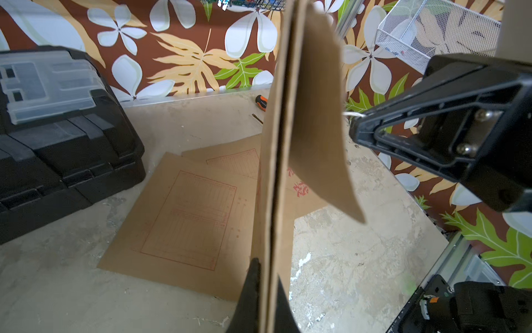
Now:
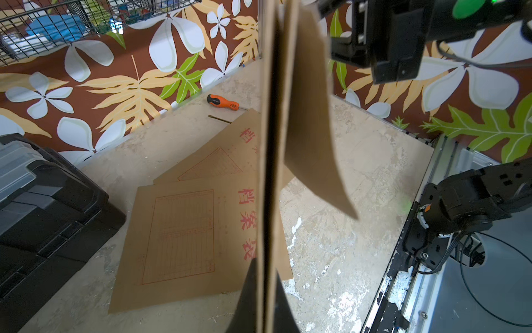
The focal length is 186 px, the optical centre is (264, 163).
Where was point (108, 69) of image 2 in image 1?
[184, 31]
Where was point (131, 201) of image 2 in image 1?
[155, 162]
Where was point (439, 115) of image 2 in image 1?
[463, 213]
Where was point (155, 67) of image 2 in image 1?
[223, 48]
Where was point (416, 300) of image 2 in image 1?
out of view
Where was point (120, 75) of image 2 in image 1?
[191, 41]
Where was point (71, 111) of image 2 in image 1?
[135, 52]
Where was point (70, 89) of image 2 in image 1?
[144, 33]
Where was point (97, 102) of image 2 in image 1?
[160, 55]
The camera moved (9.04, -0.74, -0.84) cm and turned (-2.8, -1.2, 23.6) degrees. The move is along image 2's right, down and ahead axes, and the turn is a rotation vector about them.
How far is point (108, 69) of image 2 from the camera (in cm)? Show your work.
Same point in image 1: (184, 31)
Lens distortion: small, but non-square pixels can throw off triangulation
Depth by eye ~ 46.8 cm
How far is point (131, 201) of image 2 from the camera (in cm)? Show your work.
Same point in image 1: (155, 162)
Lens distortion: small
With the camera's turn undone = (155, 162) rotated by (2.8, 1.2, -23.6) degrees = (167, 196)
Parallax in x = 167 - 131 = 36 px
Pixels from centre = 167 - 264 = -97 px
Depth = (focal length * move right - pixels from centre * move ahead) / parallax = (186 * 9.04 - (-97) * (-0.84)) / 36 = (1681.44 - 81.48) / 36 = 1599.96 / 36 = 44.4 cm
